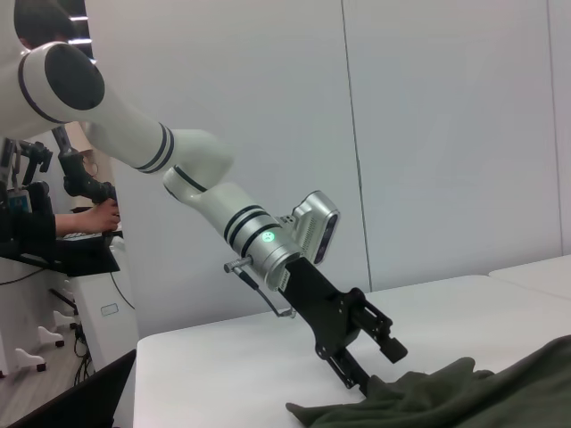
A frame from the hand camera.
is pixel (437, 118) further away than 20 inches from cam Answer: Yes
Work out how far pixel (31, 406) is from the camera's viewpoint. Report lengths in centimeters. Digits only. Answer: 227.7
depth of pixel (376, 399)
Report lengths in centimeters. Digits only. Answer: 50.2
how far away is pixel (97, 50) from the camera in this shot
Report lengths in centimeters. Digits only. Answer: 79.4
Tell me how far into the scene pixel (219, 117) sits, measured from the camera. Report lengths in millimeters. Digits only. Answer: 844
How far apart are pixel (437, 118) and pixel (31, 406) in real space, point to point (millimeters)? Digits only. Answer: 2127
